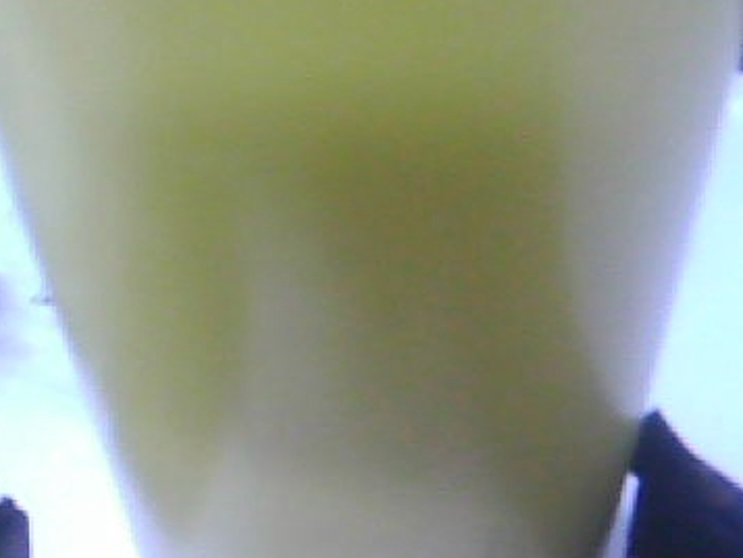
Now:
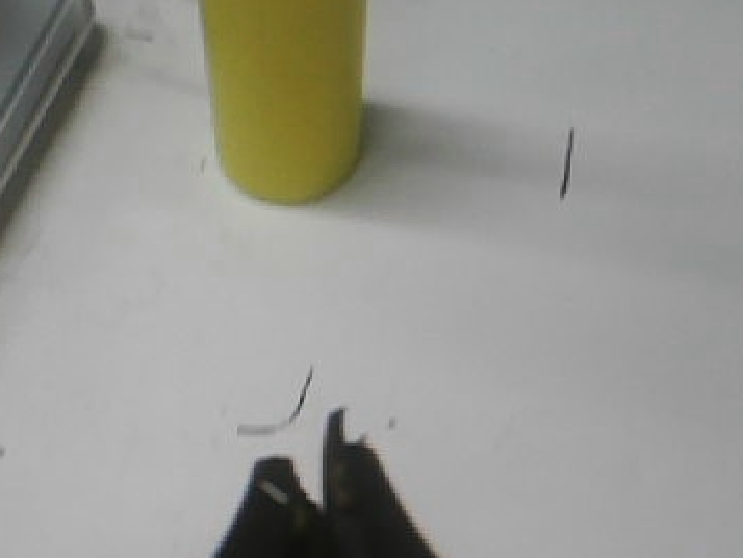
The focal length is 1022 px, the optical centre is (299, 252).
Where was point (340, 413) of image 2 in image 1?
out of view
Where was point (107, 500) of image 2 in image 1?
out of view
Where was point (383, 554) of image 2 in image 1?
on the gripper
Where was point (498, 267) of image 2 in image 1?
out of view
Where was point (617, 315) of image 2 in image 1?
out of view
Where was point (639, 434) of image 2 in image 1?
out of view
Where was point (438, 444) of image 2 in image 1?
out of view
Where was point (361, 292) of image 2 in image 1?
out of view
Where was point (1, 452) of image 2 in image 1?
out of view
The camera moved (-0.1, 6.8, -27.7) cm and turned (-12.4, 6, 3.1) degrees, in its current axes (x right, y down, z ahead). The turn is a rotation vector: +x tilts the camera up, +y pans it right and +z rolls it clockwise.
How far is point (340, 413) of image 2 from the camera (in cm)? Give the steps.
In image 1: out of view, so can't triangulate
Depth by eye ≈ 37.9 cm
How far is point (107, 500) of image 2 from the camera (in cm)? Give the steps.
In image 1: out of view, so can't triangulate
Depth by eye ≈ 36.0 cm
